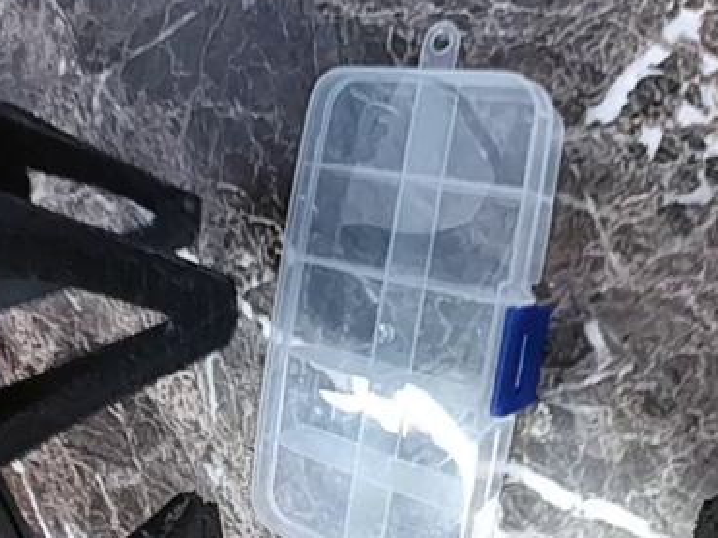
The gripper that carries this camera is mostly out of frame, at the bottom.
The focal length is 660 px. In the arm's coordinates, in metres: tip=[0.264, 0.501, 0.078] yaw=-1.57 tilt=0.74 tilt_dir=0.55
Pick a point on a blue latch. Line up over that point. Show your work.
Blue latch: pixel (515, 391)
Where the gripper would land: (574, 454)
Offset right in the image ≈ -0.009 m
Offset up in the image ≈ 0.017 m
Image right, in the arm's axes = (cos(yaw), sin(yaw)) = (cos(-1.57), sin(-1.57)) = (0.001, -1.000)
Image up, in the arm's axes = (-sin(yaw), cos(yaw)) = (1.000, 0.001)
Move = offset right × image right + offset up × image up = -0.009 × (0.001, -1.000) + 0.017 × (1.000, 0.001) = (0.017, 0.009) m
Goal = tip + move = (0.264, 0.501) + (0.017, 0.009) = (0.281, 0.510) m
Length of the move = √(0.017² + 0.009²) = 0.019 m
Lined up already (within 0.02 m)? 0.019 < 0.02, so yes
